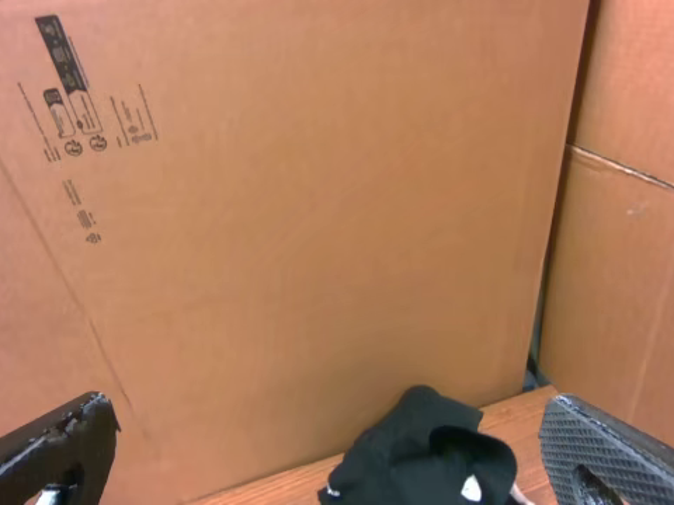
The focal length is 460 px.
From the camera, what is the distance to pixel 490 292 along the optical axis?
2.428ft

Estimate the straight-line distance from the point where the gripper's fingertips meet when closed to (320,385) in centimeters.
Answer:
65.2

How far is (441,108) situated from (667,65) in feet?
0.77

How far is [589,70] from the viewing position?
0.58 metres

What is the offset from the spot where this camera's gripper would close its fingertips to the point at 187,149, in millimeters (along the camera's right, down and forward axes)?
(-158, -145, 388)

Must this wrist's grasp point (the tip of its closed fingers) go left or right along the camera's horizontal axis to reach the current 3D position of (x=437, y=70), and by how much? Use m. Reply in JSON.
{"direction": "right", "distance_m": 0.118}

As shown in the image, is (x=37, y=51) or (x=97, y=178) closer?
(x=37, y=51)

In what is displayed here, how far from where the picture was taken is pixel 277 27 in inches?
17.74

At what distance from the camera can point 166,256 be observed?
536 millimetres

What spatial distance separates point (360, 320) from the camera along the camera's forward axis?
681 millimetres

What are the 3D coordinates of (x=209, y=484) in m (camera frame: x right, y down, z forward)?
(-0.214, 0.390, 0.758)

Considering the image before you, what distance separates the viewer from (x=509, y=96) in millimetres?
571

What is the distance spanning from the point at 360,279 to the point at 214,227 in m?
0.22

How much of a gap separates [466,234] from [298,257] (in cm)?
25.0

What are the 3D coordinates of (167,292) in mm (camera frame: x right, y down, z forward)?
(-210, 50, 560)

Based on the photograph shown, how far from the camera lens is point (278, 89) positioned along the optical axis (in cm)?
48.1

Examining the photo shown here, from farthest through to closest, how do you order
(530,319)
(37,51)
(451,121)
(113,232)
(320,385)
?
(530,319)
(320,385)
(451,121)
(113,232)
(37,51)

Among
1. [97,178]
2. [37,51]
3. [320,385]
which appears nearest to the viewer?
[37,51]

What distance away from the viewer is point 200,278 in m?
0.56

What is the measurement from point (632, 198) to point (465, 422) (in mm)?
351

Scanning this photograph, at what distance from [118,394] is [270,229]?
315 mm

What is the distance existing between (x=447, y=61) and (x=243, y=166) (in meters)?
0.26

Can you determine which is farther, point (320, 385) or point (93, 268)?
point (320, 385)

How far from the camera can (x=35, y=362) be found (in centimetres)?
55.1

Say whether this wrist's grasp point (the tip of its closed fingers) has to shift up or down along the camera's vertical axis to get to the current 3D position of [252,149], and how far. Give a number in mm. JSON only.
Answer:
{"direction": "up", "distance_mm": 149}

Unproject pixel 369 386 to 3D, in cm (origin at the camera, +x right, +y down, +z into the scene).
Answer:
(5.5, 22.3, 76.1)

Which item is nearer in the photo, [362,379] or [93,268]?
[93,268]
